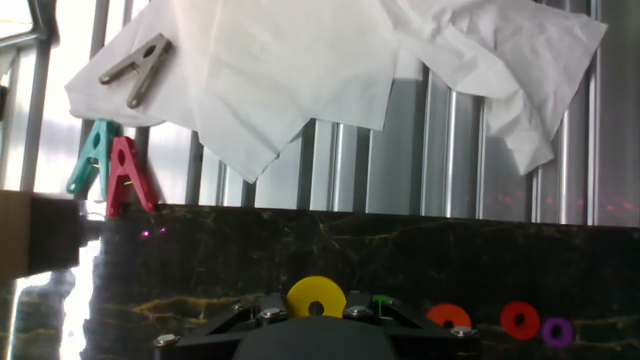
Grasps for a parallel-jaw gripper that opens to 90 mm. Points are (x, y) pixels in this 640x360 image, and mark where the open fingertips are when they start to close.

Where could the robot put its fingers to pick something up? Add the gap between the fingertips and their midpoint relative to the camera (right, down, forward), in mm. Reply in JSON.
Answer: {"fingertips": [[117, 47], [167, 89]], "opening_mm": 48, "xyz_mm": [-130, -77, 326]}

